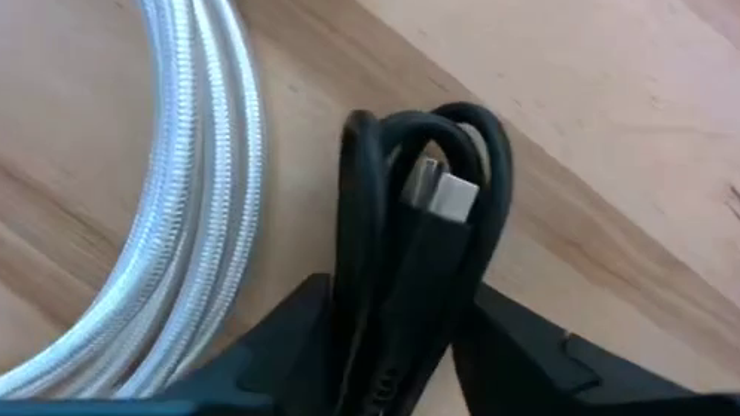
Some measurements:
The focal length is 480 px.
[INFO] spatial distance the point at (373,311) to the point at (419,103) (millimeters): 42
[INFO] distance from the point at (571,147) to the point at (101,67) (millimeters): 97
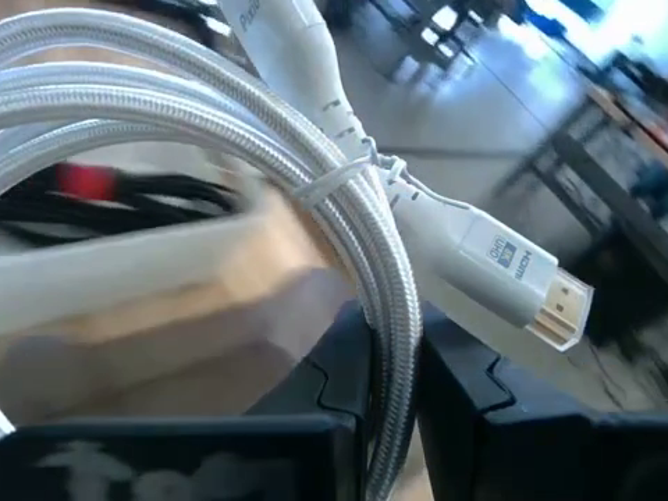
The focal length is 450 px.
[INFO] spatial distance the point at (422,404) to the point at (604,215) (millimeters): 3120
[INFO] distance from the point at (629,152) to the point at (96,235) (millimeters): 3072
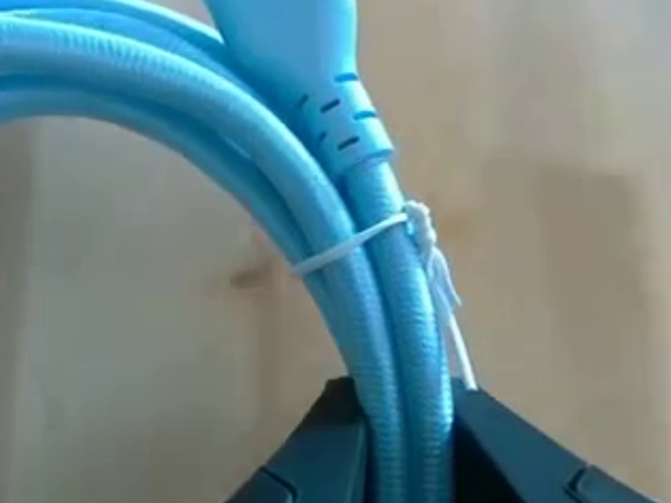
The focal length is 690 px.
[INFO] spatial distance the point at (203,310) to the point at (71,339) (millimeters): 22
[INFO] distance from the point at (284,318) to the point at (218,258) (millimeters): 16
